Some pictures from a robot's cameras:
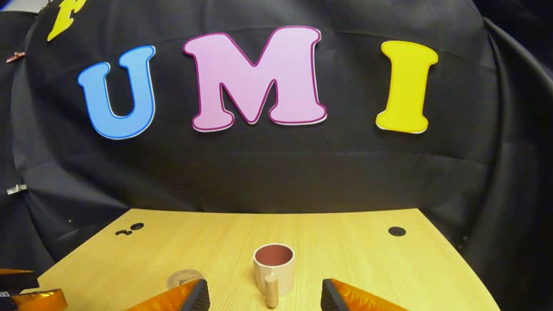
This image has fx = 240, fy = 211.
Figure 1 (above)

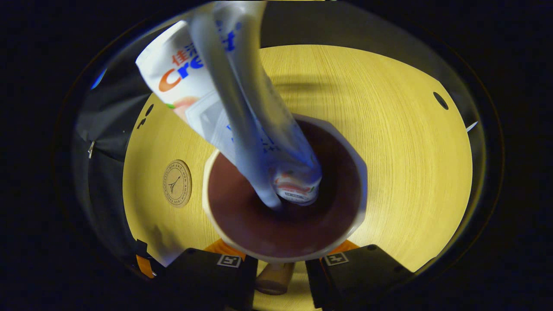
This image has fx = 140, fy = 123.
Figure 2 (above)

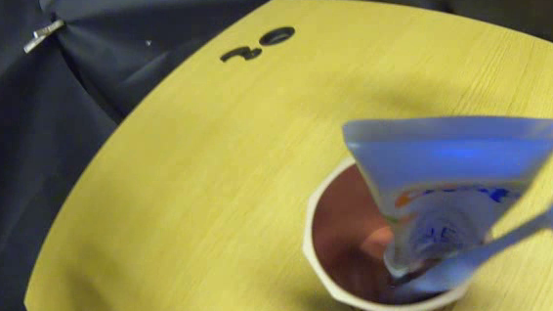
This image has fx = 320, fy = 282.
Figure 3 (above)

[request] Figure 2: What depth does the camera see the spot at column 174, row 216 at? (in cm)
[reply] 18.6
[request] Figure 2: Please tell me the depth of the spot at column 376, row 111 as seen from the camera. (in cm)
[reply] 13.8
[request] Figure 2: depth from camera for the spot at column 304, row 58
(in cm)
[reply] 18.3
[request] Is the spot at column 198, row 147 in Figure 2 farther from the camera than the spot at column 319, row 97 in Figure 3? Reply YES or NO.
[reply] NO
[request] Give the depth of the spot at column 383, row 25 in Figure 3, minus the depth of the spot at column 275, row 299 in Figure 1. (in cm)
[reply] 6.4
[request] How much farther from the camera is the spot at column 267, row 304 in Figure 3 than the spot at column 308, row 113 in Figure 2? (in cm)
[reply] 5.8
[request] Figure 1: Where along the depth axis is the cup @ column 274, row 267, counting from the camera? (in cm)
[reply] 33.5
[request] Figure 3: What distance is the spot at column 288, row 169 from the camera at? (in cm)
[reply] 28.8
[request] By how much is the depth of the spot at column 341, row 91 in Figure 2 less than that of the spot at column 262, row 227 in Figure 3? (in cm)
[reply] 10.8
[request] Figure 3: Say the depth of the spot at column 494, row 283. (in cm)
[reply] 15.7
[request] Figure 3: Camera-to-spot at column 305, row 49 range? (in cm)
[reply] 39.9
